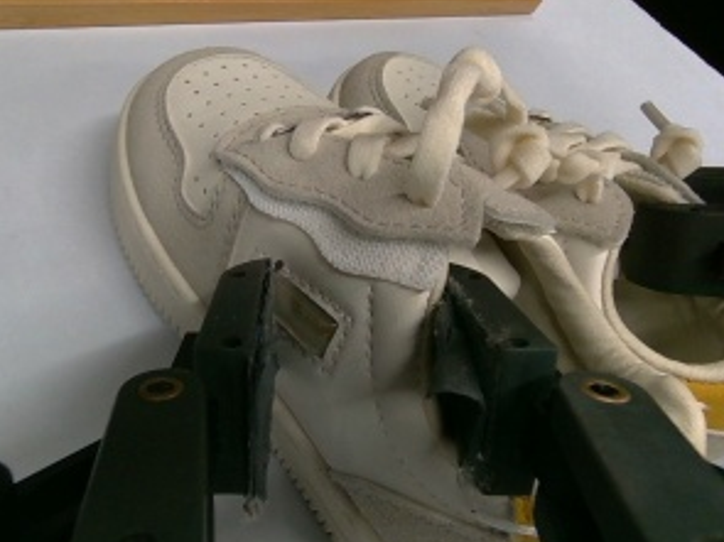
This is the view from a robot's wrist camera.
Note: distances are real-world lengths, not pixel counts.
How far is the spot at (388, 391) located from the spot at (18, 440)? No need to be exact. Tell me briefly.
Answer:
8 centimetres
Looking at this photo, what's the depth of the spot at (23, 177)? No need to be exact. Tell me briefly.
Answer:
The spot at (23, 177) sits about 14 centimetres away.
With the spot at (388, 391) as zero, what's the depth of the spot at (143, 337)? No need to be exact. Tell me briefly.
Answer:
The spot at (143, 337) sits 4 centimetres further back.
Tell me: the spot at (170, 354) or the spot at (386, 442), which is nearer the camera? Tell me briefly.
Answer:
Should be the spot at (386, 442).
What's the depth of the spot at (18, 440) in this frame? No need to be exact. Tell me briefly.
Answer:
Its depth is about 11 centimetres.
How far from the camera would you say the spot at (376, 479) is? No need to be exact. Tell me briefly.
Answer:
The camera is 9 centimetres from the spot at (376, 479).
